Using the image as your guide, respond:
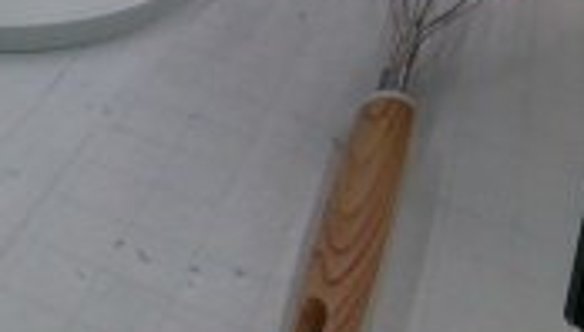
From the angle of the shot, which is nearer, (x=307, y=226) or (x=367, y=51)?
(x=307, y=226)

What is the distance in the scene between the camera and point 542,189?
290 millimetres

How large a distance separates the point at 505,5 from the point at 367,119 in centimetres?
15.4

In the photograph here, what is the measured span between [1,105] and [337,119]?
0.427 ft

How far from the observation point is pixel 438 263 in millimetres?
253

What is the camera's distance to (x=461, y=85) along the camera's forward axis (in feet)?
1.071

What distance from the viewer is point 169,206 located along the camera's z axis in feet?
0.802

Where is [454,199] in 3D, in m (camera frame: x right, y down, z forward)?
(0.056, 0.012, 0.276)

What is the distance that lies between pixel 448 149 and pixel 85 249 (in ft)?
0.478

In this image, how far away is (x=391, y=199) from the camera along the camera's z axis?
24.7 cm

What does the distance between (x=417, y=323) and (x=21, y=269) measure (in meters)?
0.122

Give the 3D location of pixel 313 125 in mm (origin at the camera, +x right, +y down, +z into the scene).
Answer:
(7, -16, 288)

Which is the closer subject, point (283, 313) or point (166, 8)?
point (283, 313)

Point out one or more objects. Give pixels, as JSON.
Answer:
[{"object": "wooden-handled wire whisk", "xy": [357, 223]}]

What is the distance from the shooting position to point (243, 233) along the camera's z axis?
9.58 inches

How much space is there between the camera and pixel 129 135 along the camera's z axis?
263mm

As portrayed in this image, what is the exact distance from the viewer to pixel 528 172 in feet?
0.969

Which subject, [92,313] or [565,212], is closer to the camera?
[92,313]
